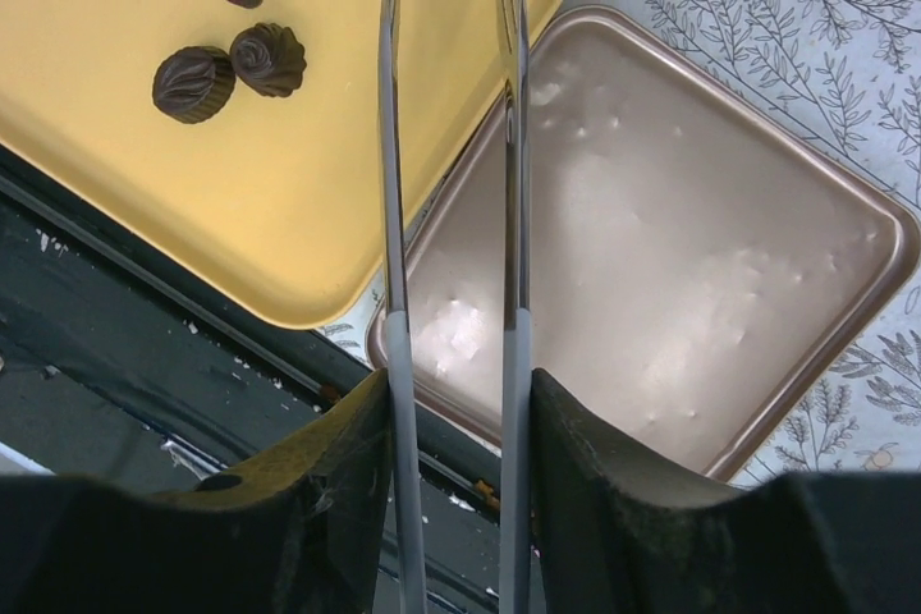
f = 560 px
Which way should the chocolate at (196, 76) slide to reach the farther side edge of the photo, right or left? Answer: Right
If this image were displayed normally, would the chocolate at (196, 76) show up on the right or left half? Answer: Left
